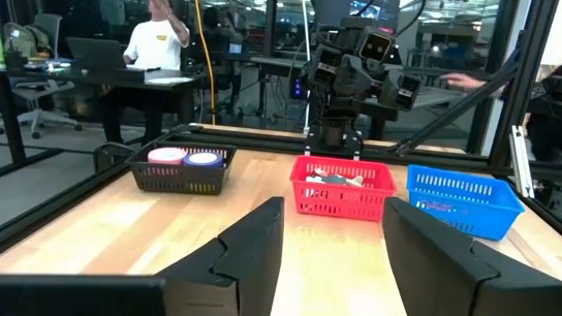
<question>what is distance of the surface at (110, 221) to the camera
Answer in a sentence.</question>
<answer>From the viewpoint of this photo, the surface at (110, 221) is 18.1 inches away.</answer>
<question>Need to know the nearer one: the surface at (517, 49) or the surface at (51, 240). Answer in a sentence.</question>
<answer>Comparing the surface at (517, 49) and the surface at (51, 240), the smaller distance from the camera belongs to the surface at (51, 240).</answer>
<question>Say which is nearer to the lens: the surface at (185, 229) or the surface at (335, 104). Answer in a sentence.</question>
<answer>In this photo, of the surface at (185, 229) and the surface at (335, 104), the one closer to the camera is the surface at (185, 229).</answer>
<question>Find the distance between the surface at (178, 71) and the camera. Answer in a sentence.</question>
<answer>The surface at (178, 71) is at a depth of 87.2 inches.</answer>
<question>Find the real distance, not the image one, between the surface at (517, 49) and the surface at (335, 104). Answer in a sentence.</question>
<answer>The surface at (335, 104) lies at a distance from the surface at (517, 49) of about 14.6 inches.</answer>
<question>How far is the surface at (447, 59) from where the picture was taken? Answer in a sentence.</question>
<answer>The distance from the camera to the surface at (447, 59) is 132.2 inches.</answer>
